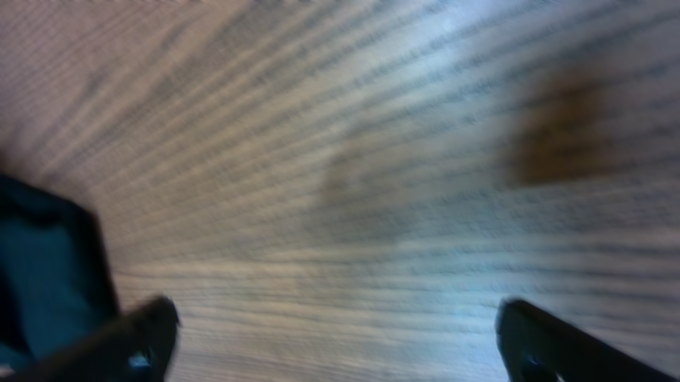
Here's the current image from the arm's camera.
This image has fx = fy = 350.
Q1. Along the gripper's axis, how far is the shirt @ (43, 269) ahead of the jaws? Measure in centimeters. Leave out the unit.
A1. 13.3

